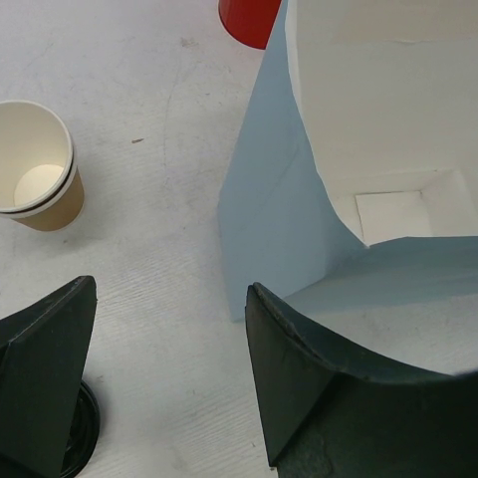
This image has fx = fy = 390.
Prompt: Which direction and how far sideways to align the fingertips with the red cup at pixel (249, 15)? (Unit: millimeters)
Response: 68mm right

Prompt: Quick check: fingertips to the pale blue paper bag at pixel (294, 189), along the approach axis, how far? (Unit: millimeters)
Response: ~27mm

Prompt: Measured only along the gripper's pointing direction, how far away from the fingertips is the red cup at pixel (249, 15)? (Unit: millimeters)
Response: ~346mm

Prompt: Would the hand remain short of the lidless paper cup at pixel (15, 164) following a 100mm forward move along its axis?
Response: yes

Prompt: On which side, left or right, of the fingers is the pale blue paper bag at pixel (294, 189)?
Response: right

